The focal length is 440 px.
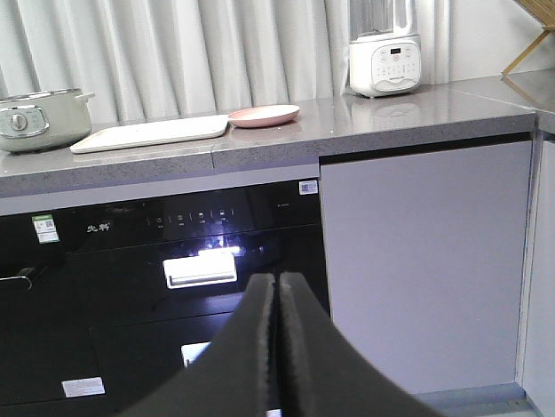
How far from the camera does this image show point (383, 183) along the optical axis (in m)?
0.975

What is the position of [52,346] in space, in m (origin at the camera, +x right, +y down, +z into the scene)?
(-0.553, 0.339, 1.105)

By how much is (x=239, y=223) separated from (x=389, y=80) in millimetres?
662

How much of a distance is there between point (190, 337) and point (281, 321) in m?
1.079

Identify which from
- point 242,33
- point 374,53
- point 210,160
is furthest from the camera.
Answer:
point 242,33

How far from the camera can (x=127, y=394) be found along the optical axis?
117.2 cm

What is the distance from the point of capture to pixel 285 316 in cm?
9.7

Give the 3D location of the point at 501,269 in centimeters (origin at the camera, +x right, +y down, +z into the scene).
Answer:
(53.5, 14.6, 106.6)

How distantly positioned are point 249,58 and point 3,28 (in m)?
0.794

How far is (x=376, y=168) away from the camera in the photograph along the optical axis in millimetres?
961

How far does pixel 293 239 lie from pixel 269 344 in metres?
0.944

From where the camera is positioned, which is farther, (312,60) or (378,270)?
(312,60)

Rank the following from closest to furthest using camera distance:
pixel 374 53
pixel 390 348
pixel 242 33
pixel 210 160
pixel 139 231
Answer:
pixel 210 160 < pixel 139 231 < pixel 390 348 < pixel 374 53 < pixel 242 33

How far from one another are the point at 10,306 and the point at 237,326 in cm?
117.1

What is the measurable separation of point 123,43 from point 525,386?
1550mm

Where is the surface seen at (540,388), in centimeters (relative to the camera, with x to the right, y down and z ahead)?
(63.3, 43.4, 108.0)

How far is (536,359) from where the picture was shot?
3.544 feet

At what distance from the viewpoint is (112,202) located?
3.209ft

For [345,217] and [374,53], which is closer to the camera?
[345,217]

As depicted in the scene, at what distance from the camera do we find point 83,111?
3.941 ft

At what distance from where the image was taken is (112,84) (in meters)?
1.522

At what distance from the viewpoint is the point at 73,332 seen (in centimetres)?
109.4

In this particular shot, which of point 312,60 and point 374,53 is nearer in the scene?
point 374,53
